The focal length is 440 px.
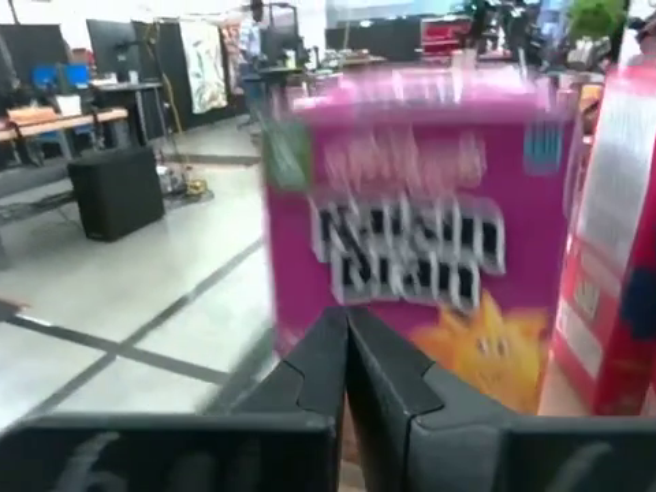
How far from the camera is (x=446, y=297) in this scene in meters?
0.109

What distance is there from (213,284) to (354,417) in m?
2.385

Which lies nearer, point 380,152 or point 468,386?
point 468,386

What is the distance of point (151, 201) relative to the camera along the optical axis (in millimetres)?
3293

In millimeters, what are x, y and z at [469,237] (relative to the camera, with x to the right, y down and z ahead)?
(32, -2, 102)

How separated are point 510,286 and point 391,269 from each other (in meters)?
0.027

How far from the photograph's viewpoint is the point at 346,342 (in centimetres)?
8.4

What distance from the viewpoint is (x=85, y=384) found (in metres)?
1.658

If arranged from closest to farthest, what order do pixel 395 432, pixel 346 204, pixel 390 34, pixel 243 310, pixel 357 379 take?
1. pixel 395 432
2. pixel 357 379
3. pixel 346 204
4. pixel 243 310
5. pixel 390 34

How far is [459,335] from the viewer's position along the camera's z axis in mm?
111

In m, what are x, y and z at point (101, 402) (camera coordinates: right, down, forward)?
(-0.828, 0.573, 1.569)

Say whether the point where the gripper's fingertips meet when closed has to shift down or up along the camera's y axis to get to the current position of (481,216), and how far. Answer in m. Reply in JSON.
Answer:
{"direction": "up", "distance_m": 0.026}

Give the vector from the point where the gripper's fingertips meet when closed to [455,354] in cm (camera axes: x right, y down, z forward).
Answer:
(2.7, 0.8, 0.4)

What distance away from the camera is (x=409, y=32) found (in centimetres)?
453.9

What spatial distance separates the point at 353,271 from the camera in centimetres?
11.3

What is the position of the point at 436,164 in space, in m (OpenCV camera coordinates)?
(0.024, -0.018, 0.098)

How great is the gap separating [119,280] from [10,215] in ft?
4.186

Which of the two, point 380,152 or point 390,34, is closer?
point 380,152

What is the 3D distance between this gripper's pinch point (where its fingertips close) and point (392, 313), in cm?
1.3

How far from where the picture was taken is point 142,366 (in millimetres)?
1746

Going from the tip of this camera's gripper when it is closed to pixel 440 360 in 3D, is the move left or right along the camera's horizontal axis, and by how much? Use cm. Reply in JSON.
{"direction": "right", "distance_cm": 2.4}

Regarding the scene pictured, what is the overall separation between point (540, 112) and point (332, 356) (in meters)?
0.064

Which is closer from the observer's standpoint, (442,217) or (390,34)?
(442,217)

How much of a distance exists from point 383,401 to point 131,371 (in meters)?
1.901

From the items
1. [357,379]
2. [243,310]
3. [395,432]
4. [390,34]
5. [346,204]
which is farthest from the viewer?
[390,34]

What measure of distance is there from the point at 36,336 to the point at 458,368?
2343 mm

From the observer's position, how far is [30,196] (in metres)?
3.383
